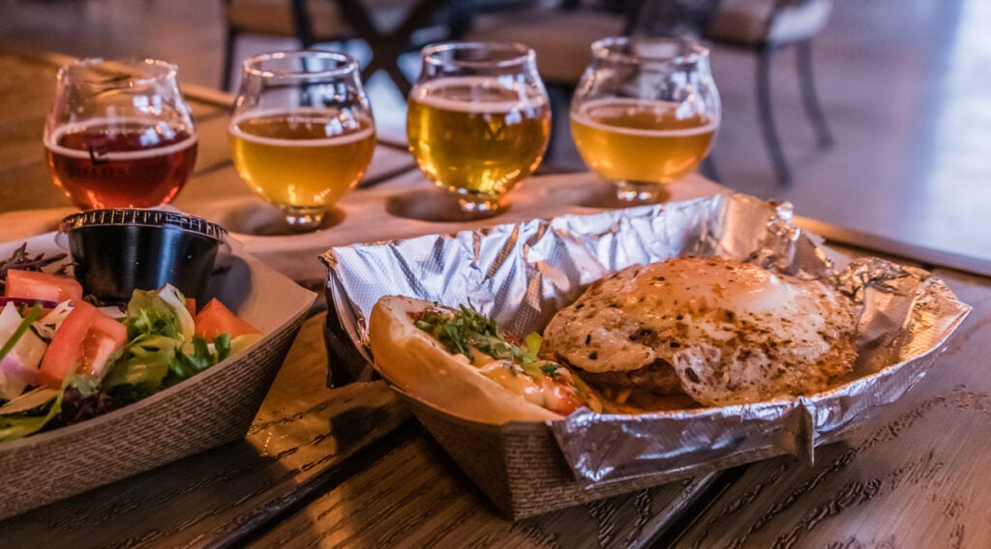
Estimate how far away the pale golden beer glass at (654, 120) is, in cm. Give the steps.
Edge pixels: (643, 37), (643, 203)
Actual span ≈ 8.3 cm
Apparent span = 203 − 37 = 166 px
Focal length ≈ 1380 px
Depth = focal length × actual span ÷ apparent span = 1380 × 8.3 ÷ 166 = 69.0 cm
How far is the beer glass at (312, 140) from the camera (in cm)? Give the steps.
Edge pixels: (302, 51), (302, 229)
Actual span ≈ 8.1 cm
Apparent span = 229 − 51 = 178 px
Depth = focal length × actual span ÷ apparent span = 1380 × 8.1 ÷ 178 = 62.8 cm
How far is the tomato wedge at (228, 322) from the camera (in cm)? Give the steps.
Edge pixels: (195, 333), (260, 333)
Actual span ≈ 2.4 cm
Apparent span = 260 − 195 = 65 px
Depth = focal length × actual span ÷ apparent span = 1380 × 2.4 ÷ 65 = 51.0 cm
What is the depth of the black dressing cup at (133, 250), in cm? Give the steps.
Edge pixels: (59, 231), (226, 233)
Actual span ≈ 6.4 cm
Apparent span = √((226 − 59)² + (233 − 231)²) = 167 px
Depth = focal length × actual span ÷ apparent span = 1380 × 6.4 ÷ 167 = 52.9 cm
